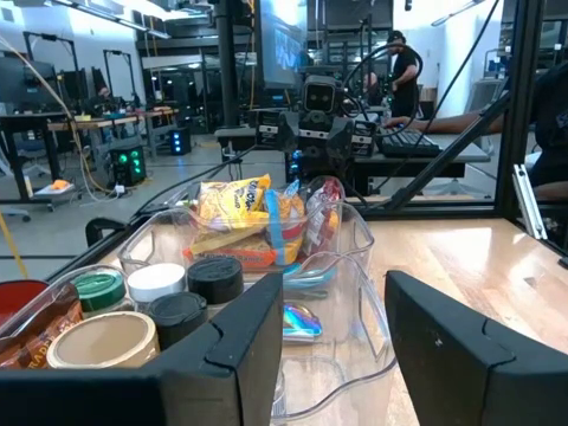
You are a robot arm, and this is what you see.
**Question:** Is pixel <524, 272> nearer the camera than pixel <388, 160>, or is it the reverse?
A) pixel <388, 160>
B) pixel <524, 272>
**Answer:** B)

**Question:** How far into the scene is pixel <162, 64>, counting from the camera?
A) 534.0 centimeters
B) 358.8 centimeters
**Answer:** A)

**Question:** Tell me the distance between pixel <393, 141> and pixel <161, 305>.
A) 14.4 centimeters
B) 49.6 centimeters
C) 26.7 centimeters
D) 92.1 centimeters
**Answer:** D)

